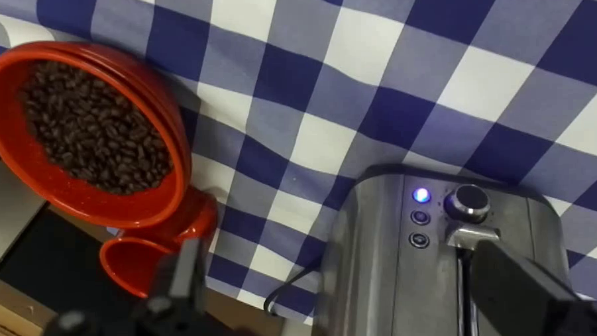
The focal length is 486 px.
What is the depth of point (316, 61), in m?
0.325
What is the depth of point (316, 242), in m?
0.453
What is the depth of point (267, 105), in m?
0.358
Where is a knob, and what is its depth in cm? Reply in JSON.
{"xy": [467, 202], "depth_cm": 31.3}
